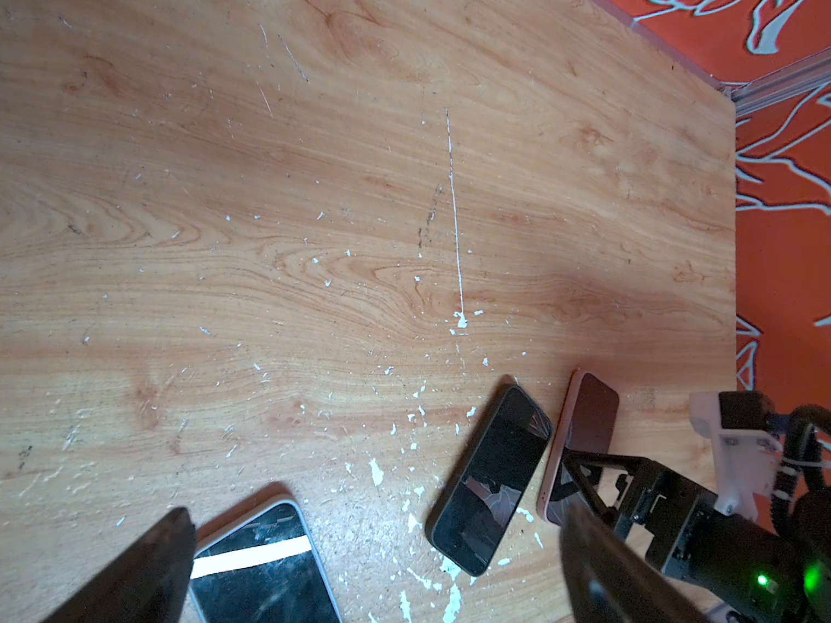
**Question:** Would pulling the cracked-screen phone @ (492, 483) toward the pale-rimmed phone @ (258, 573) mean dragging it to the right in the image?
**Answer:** No

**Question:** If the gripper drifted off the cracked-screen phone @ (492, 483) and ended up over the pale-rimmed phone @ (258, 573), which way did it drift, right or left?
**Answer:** Left

